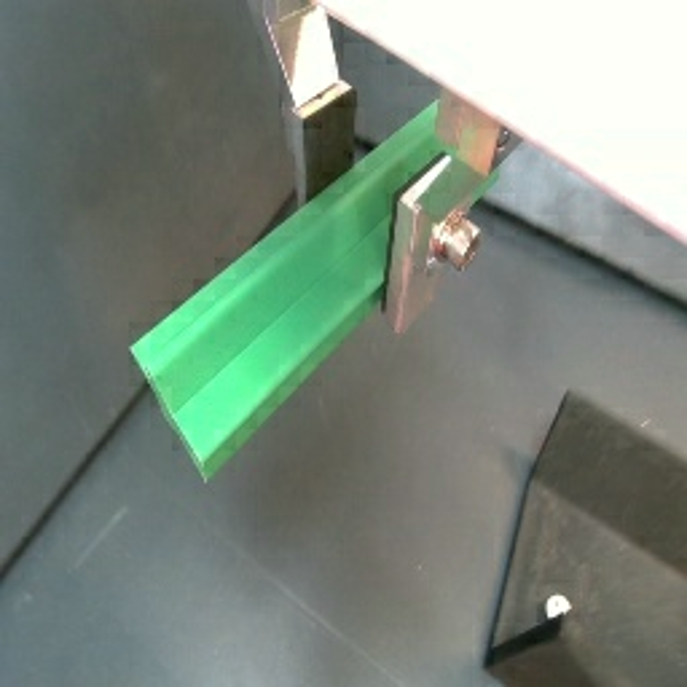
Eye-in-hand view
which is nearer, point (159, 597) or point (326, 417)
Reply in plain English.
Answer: From the camera's viewpoint, the closer of point (159, 597) and point (326, 417) is point (159, 597).
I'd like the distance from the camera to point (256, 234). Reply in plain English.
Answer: The camera sees point (256, 234) at a depth of 29.4 centimeters.
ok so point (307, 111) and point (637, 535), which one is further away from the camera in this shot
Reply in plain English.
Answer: Of point (307, 111) and point (637, 535), the one sitting further away is point (637, 535).
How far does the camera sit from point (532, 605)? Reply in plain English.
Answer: In camera coordinates, point (532, 605) has a depth of 19.7 centimeters.
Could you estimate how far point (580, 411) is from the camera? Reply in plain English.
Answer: The estimated depth of point (580, 411) from the camera is 21.2 centimeters.
